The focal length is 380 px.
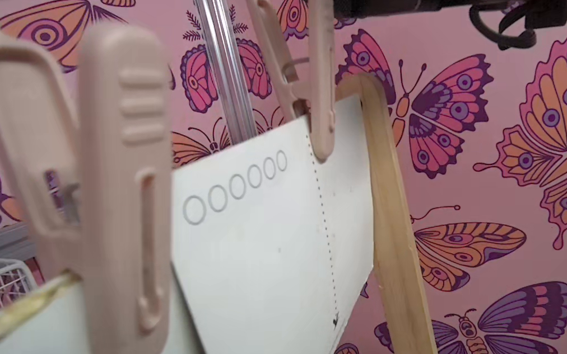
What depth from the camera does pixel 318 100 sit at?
0.15 meters

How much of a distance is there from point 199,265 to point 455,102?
1.590 ft

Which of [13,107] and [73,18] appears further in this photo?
[73,18]

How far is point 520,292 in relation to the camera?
0.50 meters

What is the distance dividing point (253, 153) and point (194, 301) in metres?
0.04

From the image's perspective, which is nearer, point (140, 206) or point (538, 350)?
point (140, 206)

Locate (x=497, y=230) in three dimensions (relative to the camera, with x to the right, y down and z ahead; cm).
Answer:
(31.2, 7.3, 49.8)

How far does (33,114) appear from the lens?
0.07m

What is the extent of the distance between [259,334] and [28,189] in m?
0.07

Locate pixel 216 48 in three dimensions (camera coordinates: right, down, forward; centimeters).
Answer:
(-10.0, -19.5, 66.0)

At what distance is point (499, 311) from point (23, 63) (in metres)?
0.62

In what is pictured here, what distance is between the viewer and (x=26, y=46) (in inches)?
2.96

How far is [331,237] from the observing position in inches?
6.44

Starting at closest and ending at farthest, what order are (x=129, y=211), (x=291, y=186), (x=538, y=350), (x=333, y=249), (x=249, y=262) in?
(x=129, y=211) → (x=249, y=262) → (x=291, y=186) → (x=333, y=249) → (x=538, y=350)

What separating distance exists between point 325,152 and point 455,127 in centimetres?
41.5

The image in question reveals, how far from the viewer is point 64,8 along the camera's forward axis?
50.3cm

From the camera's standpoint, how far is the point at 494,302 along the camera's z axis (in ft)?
1.71

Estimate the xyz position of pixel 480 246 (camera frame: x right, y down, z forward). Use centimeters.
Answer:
(29.6, 9.9, 51.6)

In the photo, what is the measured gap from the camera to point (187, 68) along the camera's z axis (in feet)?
2.05

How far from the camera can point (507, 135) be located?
462 mm

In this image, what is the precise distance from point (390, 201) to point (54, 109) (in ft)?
0.56

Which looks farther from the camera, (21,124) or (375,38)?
(375,38)

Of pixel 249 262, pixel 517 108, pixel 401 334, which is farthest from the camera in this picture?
pixel 517 108
